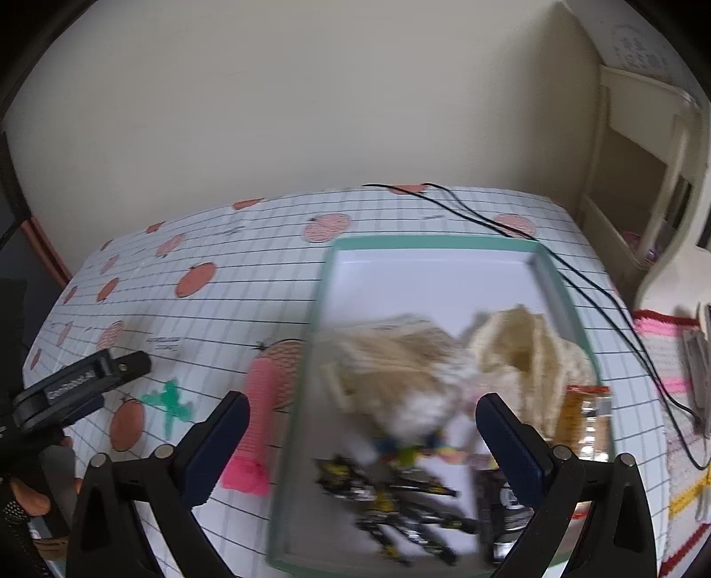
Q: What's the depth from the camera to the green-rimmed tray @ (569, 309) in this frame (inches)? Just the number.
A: 8
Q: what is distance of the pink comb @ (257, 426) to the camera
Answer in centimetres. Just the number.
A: 17
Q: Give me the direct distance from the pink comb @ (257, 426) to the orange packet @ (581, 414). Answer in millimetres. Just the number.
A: 219
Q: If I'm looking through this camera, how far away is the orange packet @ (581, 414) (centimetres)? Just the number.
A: 12
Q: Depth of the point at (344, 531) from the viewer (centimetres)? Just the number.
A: 14
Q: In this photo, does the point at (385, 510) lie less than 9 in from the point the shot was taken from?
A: yes
